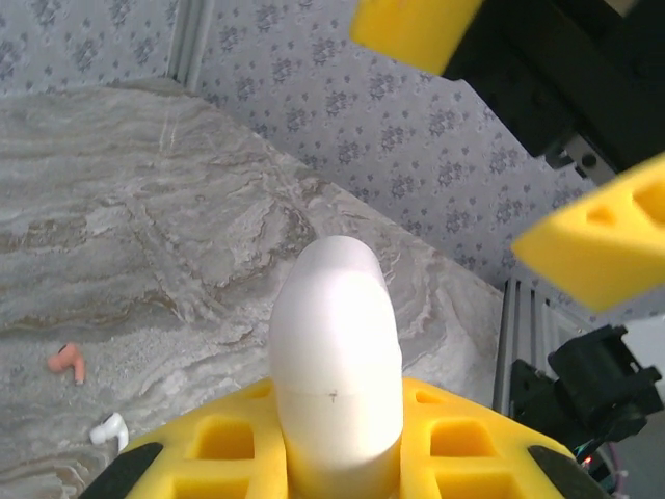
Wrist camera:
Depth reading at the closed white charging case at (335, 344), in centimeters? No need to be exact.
6 cm

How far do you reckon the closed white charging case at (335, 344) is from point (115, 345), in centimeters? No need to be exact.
34 cm

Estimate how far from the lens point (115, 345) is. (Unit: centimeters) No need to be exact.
34 cm

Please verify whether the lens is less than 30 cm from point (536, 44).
yes

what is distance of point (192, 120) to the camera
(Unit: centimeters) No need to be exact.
66 cm

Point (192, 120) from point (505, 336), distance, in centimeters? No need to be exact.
59 cm

